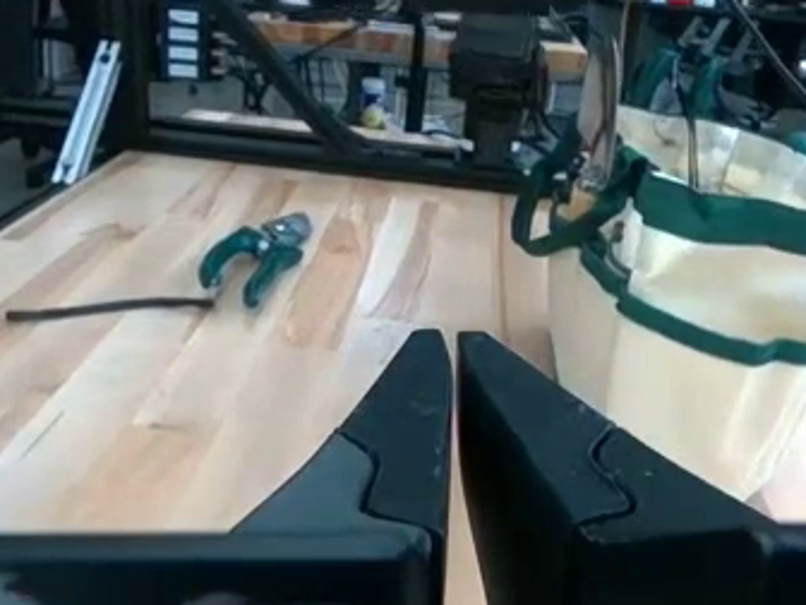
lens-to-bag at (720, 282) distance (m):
0.278
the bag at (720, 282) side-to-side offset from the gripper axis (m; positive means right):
0.107
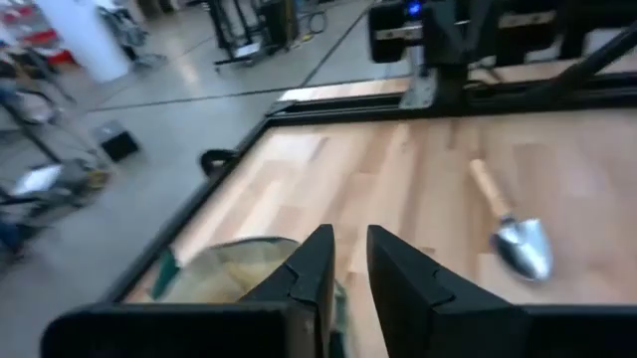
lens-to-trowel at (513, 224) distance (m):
0.339
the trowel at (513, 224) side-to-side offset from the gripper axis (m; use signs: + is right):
0.192
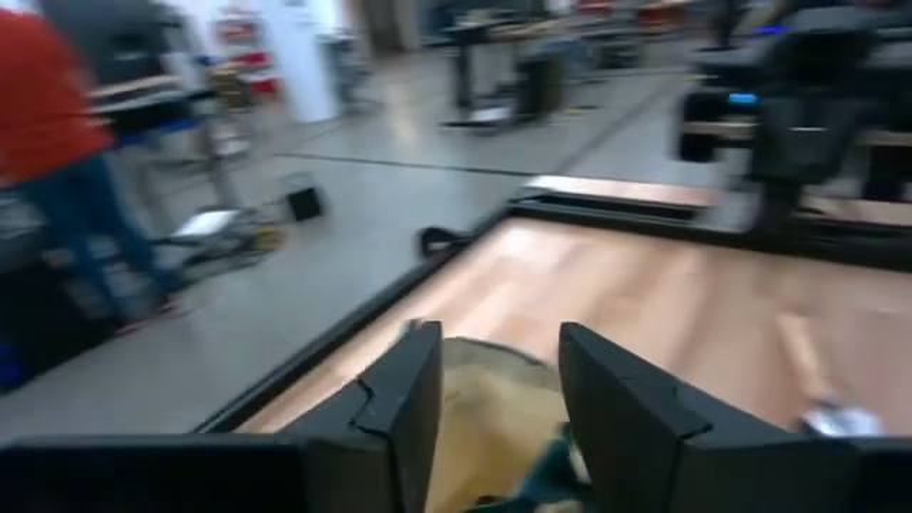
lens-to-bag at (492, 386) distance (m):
0.263
